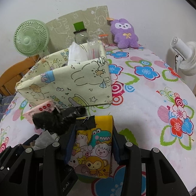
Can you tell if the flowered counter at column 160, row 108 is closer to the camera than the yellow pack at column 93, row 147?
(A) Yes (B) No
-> B
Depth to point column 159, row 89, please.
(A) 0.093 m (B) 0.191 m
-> B
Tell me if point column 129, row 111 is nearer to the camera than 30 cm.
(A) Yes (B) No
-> A
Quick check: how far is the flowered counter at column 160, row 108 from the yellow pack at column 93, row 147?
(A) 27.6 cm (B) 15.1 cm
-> B
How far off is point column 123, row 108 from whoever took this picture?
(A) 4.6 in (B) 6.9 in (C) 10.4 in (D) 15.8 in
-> B
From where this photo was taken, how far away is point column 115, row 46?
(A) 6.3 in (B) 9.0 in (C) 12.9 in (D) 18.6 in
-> D
